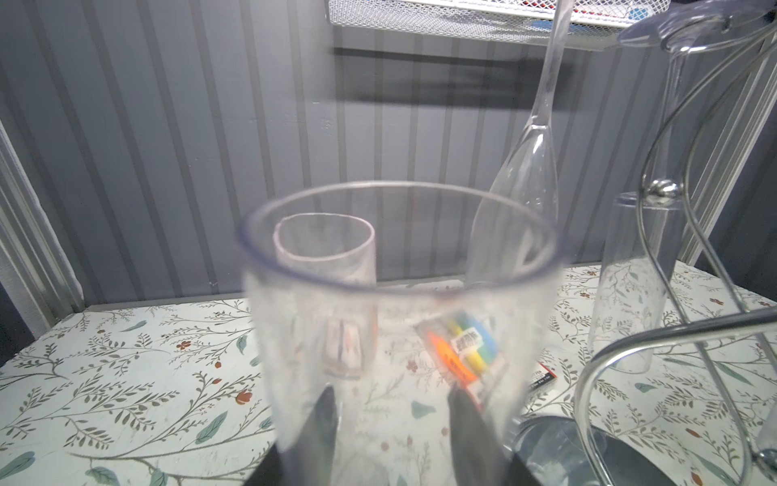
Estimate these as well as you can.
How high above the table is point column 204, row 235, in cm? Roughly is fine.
8 centimetres
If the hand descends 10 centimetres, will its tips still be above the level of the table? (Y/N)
Y
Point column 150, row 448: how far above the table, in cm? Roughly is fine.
0 centimetres
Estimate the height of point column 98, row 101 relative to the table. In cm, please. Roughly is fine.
26 centimetres
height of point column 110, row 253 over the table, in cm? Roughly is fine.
6 centimetres
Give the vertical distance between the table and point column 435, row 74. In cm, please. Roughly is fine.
31 centimetres
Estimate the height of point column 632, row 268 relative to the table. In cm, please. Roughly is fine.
16 centimetres
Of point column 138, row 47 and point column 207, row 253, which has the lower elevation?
point column 207, row 253
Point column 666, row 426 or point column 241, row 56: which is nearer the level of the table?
point column 666, row 426
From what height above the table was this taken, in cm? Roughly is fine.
26 centimetres
